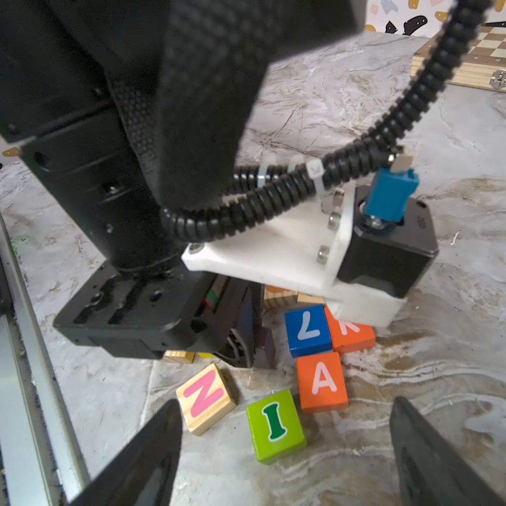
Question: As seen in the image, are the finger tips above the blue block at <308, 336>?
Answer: no

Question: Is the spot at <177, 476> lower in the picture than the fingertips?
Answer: yes

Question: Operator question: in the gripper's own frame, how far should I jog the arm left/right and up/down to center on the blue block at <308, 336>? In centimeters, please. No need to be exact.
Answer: right 1 centimetre, down 5 centimetres

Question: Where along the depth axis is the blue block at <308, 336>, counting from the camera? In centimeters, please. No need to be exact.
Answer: about 20 centimetres

